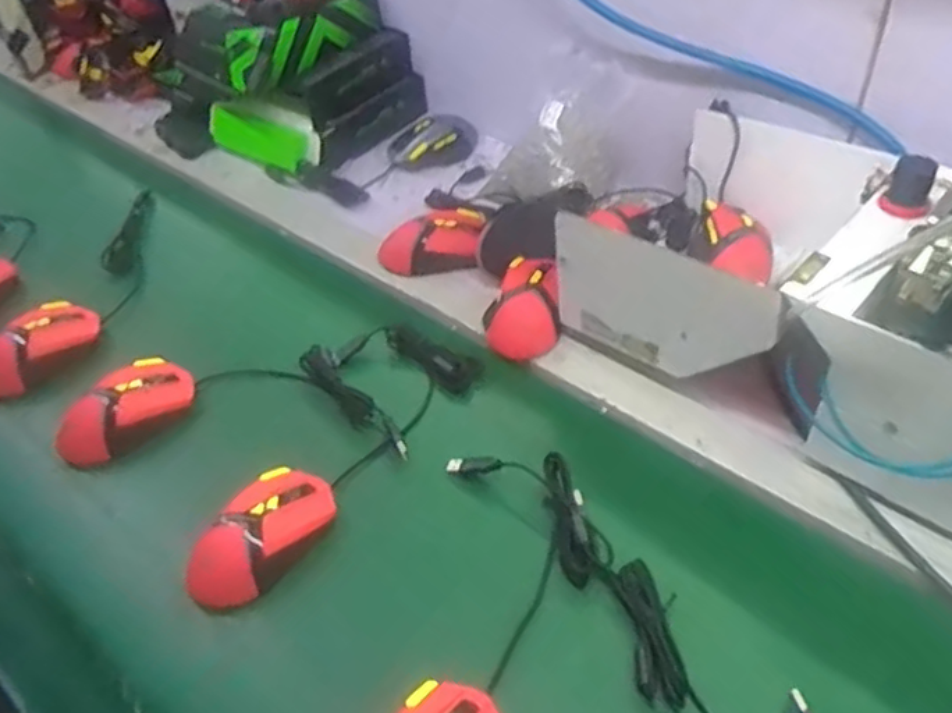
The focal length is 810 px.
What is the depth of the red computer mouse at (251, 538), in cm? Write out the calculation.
Edges: (315, 475), (195, 603)
True span ≈ 13.4 cm
Span in pixels = √((315 − 195)² + (603 − 475)²) = 175 px
Depth = focal length × true span ÷ span in pixels = 810 × 13.4 ÷ 175 = 62.0 cm
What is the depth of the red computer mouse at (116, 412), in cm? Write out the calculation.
Edges: (58, 455), (186, 369)
True span ≈ 14.0 cm
Span in pixels = √((186 − 58)² + (455 − 369)²) = 154 px
Depth = focal length × true span ÷ span in pixels = 810 × 14.0 ÷ 154 = 73.6 cm
